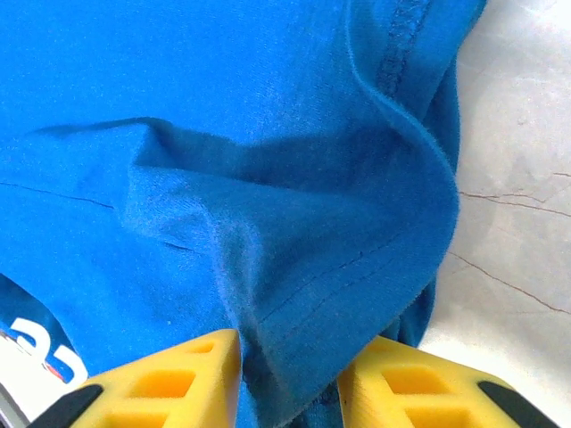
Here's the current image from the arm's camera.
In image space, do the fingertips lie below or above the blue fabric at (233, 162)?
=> The fingertips appear below the blue fabric at (233, 162) in the photo.
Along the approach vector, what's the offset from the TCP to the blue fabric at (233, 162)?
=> 2.1in.
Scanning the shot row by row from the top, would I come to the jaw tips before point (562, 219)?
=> No.
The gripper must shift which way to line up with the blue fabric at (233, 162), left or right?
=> Left, I think.
